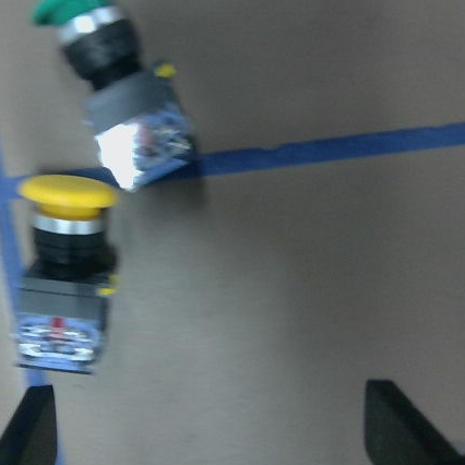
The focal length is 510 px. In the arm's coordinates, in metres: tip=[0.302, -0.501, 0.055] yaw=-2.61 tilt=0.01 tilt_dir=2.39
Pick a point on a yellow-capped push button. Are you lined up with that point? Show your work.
Yellow-capped push button: pixel (62, 197)
Where the gripper would land: (194, 320)
Gap right in the picture ≈ -0.054 m
Gap up in the picture ≈ 0.058 m
Picture right, in the arm's axes = (cos(yaw), sin(yaw)) = (cos(-2.61), sin(-2.61)) = (-0.862, -0.507)
Picture up, in the arm's axes = (-sin(yaw), cos(yaw)) = (0.507, -0.862)
Move = gap right × picture right + gap up × picture up = -0.054 × (-0.862, -0.507) + 0.058 × (0.507, -0.862) = (0.076, -0.023) m
New position = tip + move = (0.302, -0.501) + (0.076, -0.023) = (0.378, -0.524) m
Length of the move = √(0.076² + (-0.023)²) = 0.079 m
Lined up (within 0.02 m)? 0.079 ≥ 0.02, so no
